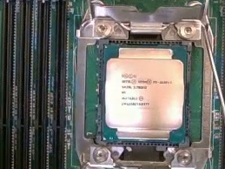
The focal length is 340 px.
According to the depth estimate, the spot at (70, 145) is 20.0 centimetres from the camera.
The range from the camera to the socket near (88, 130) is 19.7 centimetres.
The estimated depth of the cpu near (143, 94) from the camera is 18.8 centimetres.
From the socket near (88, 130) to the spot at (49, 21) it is 6.6 centimetres.
